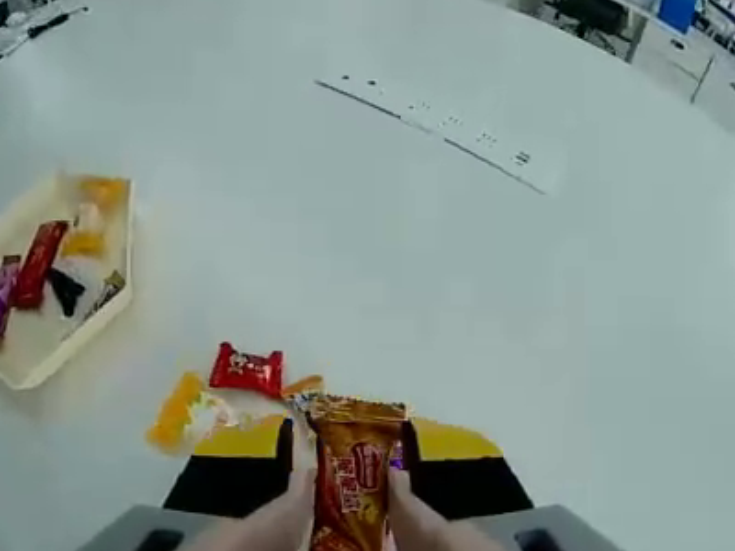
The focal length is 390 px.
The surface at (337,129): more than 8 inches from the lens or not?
Yes.
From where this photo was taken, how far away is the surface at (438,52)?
Around 0.502 meters.
